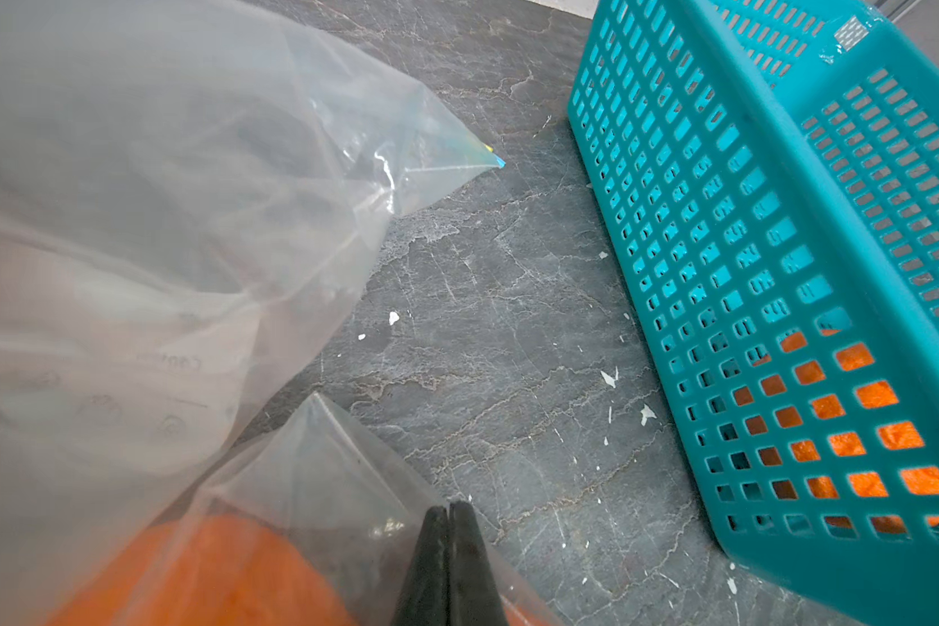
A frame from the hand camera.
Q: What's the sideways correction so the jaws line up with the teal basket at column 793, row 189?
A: Right: 109 millimeters.
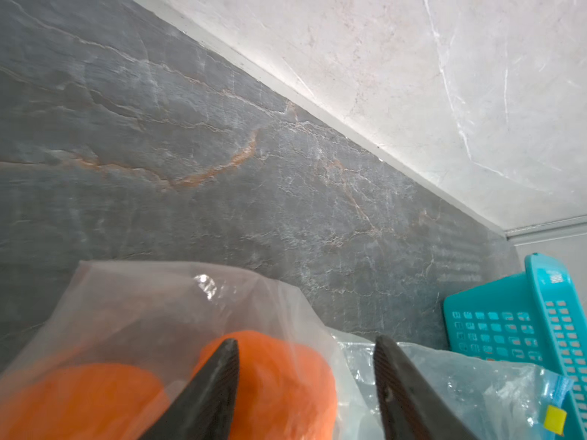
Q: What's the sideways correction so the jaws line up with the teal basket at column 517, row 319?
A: Right: 205 millimeters.
